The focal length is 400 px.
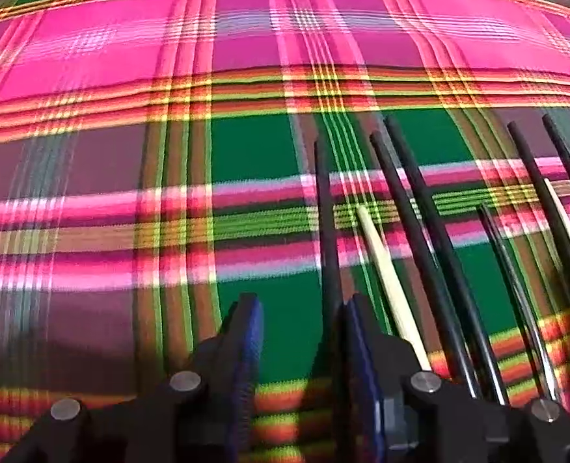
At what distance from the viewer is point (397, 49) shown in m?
0.20

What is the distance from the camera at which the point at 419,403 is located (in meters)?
0.07

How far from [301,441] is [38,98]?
0.20 metres

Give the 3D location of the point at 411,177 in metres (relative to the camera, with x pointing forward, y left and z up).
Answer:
(0.159, -0.052, 0.022)

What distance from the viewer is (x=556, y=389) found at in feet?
0.38

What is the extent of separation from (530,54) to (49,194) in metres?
0.30

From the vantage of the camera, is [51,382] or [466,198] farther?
[466,198]

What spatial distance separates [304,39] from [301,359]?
16.7cm

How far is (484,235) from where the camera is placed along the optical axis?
14.8 cm

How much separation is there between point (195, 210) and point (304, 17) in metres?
0.15

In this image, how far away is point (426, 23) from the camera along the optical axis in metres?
0.23

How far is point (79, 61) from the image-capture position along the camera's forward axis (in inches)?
7.47

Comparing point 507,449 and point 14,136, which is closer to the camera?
point 507,449

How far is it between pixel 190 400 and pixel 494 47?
26.4 centimetres

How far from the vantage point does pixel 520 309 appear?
132mm

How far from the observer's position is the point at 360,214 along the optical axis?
0.15 metres

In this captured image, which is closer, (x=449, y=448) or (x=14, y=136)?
(x=449, y=448)

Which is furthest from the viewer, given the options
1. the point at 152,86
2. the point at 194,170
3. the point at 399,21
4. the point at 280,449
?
the point at 399,21

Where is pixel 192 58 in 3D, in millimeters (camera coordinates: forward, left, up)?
(191, 49, 89)

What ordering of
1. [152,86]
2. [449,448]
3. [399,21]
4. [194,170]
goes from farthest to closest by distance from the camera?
[399,21] → [152,86] → [194,170] → [449,448]

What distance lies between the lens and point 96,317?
0.407ft

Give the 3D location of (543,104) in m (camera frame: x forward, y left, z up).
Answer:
(0.193, -0.154, 0.074)

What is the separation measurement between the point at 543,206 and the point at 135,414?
0.18 m
